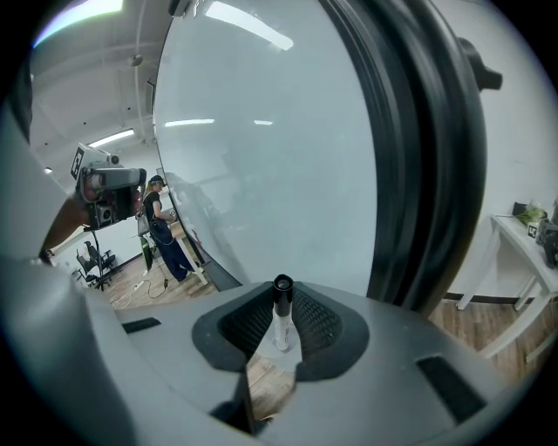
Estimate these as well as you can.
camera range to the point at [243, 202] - 5.2 in
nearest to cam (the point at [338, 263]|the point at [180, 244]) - the point at [338, 263]
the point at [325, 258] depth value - 3.6 in
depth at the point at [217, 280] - 14.0 in
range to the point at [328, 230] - 3.2 in
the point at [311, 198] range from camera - 3.1 in
